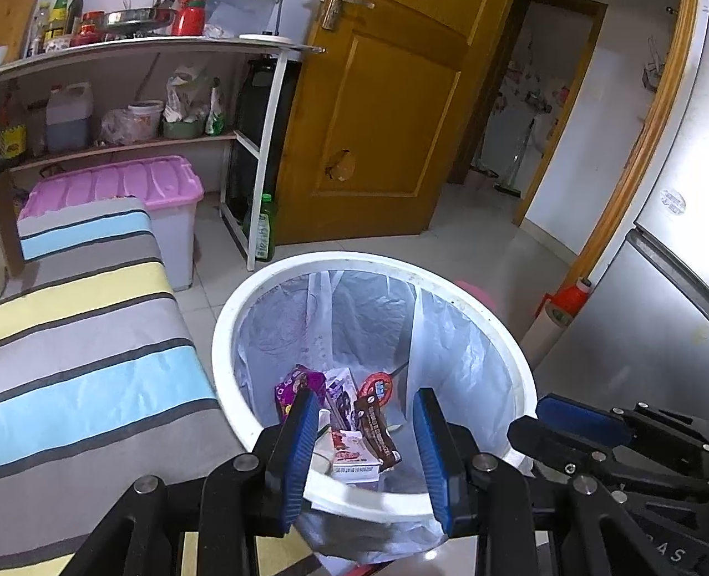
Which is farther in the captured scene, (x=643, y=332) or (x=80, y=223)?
(x=643, y=332)

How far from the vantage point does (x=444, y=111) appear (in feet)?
4.157

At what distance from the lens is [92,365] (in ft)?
0.539

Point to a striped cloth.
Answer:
(67, 365)

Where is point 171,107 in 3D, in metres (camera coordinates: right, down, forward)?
(-0.582, -0.580, 0.859)

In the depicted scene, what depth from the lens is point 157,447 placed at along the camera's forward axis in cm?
14.2

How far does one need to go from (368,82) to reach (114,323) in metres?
1.124

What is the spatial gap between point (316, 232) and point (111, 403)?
1214 mm

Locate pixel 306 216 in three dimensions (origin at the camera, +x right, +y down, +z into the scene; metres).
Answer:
(-0.181, -0.269, 1.257)

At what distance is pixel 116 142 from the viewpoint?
2.632 ft

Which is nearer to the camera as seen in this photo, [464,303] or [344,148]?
[464,303]

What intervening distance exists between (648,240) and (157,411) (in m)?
0.751

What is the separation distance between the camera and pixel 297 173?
1130mm

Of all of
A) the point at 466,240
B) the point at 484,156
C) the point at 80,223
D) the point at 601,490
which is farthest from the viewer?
the point at 484,156

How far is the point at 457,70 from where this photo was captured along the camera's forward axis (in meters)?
1.145

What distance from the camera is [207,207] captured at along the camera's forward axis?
1.316 metres

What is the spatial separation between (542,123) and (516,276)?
8.031ft

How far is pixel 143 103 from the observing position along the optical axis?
0.870m

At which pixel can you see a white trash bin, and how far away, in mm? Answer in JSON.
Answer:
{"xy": [506, 342], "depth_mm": 274}
